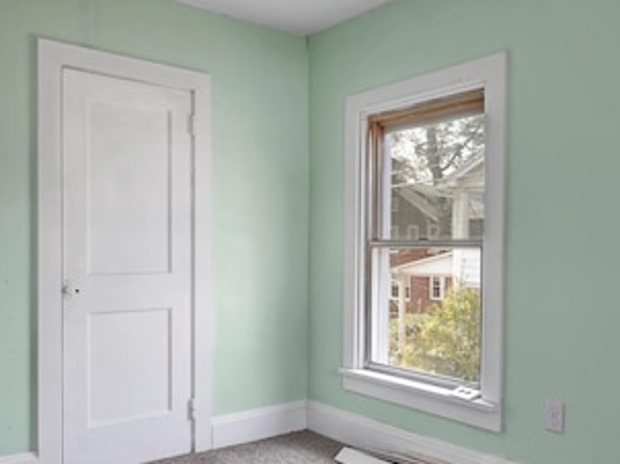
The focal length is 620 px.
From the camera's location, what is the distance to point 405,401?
10.5 feet

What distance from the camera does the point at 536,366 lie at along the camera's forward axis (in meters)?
2.53

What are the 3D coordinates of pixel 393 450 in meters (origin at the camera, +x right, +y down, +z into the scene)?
(0.45, 1.16, 3.24)

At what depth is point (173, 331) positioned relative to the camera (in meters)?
3.56

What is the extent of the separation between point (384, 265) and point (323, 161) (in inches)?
30.8

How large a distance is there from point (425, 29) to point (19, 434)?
2741mm

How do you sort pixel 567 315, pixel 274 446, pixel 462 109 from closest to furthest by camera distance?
pixel 567 315, pixel 462 109, pixel 274 446

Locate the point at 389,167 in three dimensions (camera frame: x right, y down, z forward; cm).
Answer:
(47, -37, 357)

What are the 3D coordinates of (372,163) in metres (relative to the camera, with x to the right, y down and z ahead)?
(0.38, -0.39, 3.62)

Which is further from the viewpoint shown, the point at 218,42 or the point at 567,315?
the point at 218,42

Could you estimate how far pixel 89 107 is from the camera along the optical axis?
3.37 metres

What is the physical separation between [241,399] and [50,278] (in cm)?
122

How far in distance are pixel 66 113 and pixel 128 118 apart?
28 cm

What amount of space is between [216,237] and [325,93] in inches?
42.9

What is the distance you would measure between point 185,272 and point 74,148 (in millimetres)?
812

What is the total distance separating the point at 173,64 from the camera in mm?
3615

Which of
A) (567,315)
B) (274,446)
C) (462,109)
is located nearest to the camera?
(567,315)

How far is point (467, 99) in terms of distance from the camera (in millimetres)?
3004

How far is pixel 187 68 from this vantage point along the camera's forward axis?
3653mm

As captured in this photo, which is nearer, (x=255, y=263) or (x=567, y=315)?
(x=567, y=315)

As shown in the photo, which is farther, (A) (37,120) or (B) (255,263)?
(B) (255,263)

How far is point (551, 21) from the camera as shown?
8.29 feet

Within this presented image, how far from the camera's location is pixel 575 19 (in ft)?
7.96
